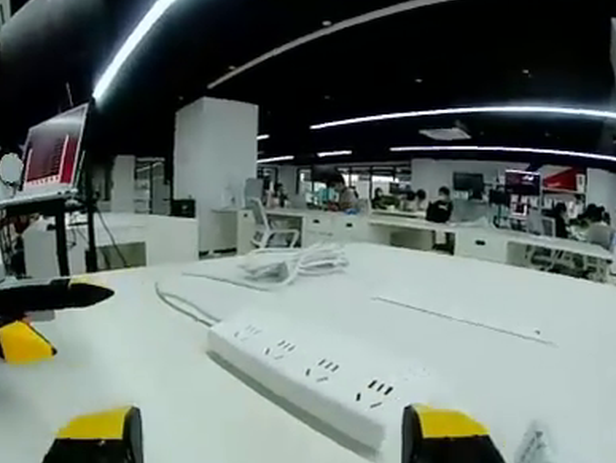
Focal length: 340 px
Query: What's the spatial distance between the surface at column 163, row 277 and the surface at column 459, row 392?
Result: Measured in 3D, the distance from the surface at column 163, row 277 to the surface at column 459, row 392 is 21.2 inches.
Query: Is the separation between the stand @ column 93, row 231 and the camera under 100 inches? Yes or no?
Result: yes
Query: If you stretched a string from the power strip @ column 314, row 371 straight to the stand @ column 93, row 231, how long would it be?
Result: The real-world distance between the power strip @ column 314, row 371 and the stand @ column 93, row 231 is approximately 68.0 inches.
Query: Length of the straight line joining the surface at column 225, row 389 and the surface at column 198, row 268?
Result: The surface at column 225, row 389 and the surface at column 198, row 268 sit about 18.5 inches from each other.
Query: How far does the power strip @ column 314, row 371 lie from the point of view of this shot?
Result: The z-distance from the camera to the power strip @ column 314, row 371 is 9.2 inches.
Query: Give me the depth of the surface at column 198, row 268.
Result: The surface at column 198, row 268 sits 27.0 inches from the camera.
